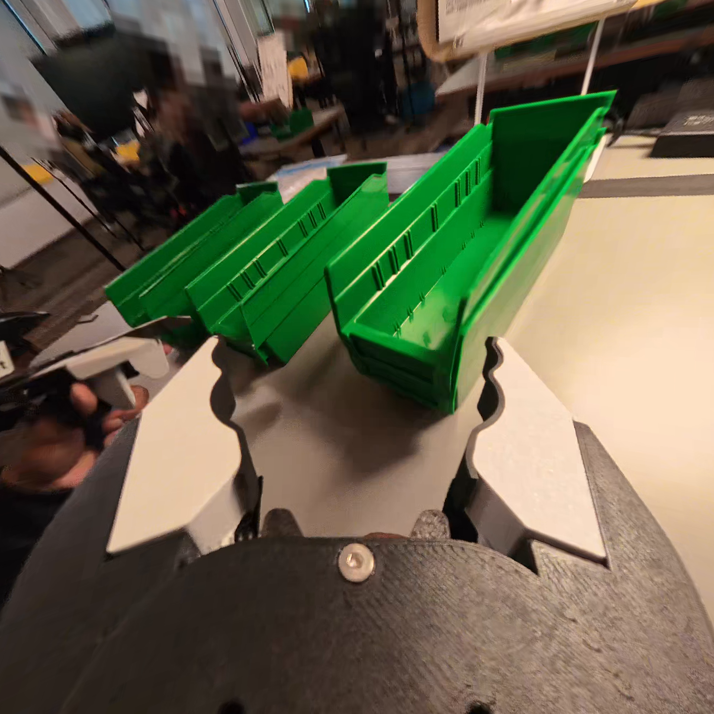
sensor-to-surface at (612, 393) distance: 0.23 meters
the surface at (429, 396) distance to camera: 0.23 meters
measured distance the surface at (429, 396) to the surface at (612, 393): 0.14 meters
closer: the surface at (577, 53) or the surface at (85, 399): the surface at (85, 399)
camera range to the surface at (703, 285): 0.26 meters
measured depth of the surface at (329, 104): 3.89 meters
the surface at (577, 53) → the surface at (526, 64) length: 0.19 meters
